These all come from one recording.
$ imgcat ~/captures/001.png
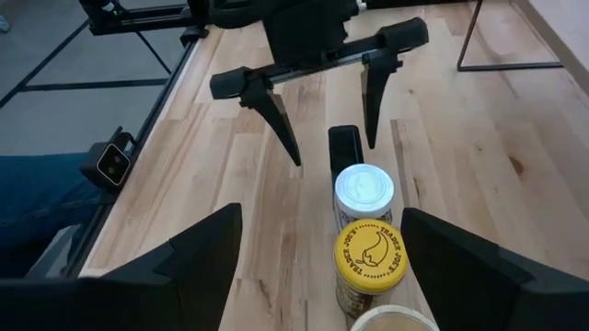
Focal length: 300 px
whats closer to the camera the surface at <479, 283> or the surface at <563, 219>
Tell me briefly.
Closer: the surface at <479, 283>
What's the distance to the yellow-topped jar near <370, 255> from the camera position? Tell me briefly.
Close to 19.5 centimetres.
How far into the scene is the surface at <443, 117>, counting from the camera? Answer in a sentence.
It's about 40.9 centimetres away.
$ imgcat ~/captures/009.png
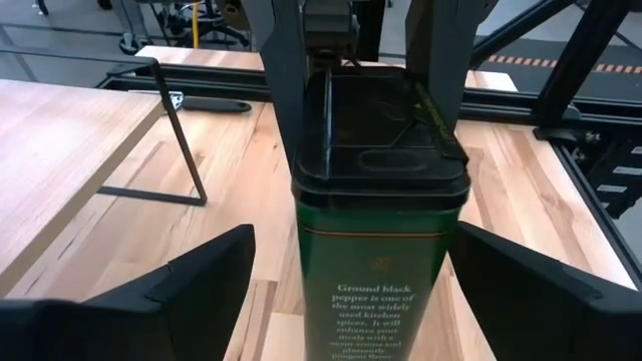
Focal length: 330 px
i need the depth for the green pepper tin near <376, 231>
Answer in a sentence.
The green pepper tin near <376, 231> sits about 5.8 centimetres away.
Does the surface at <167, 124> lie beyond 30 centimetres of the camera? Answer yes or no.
Yes
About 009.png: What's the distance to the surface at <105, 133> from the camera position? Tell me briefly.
Maybe 25.0 centimetres.
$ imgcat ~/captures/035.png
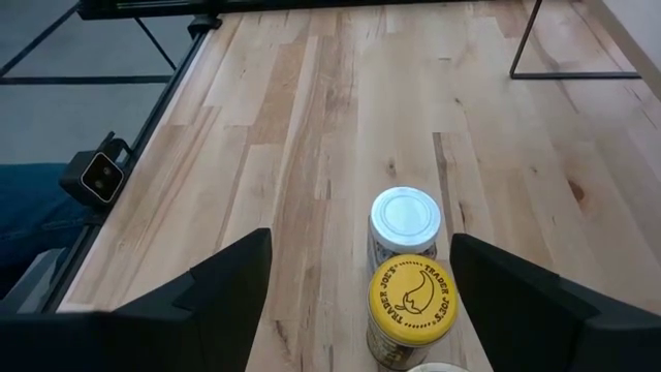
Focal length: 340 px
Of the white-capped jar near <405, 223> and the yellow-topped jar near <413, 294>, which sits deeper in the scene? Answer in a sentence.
The white-capped jar lies farther out.
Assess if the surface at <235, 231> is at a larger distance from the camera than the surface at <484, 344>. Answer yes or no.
Yes
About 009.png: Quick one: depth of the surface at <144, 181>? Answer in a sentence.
That's 42.2 centimetres.
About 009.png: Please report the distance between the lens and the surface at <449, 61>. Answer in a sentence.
It's 8.6 centimetres away.
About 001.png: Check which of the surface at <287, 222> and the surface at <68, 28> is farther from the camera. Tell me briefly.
Probably the surface at <68, 28>.
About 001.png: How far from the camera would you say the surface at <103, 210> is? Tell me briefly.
Around 38.3 centimetres.
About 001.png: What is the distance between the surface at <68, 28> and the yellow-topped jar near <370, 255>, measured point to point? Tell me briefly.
~352.0 centimetres
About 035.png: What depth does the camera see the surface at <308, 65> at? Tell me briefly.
Estimated at 51.0 centimetres.
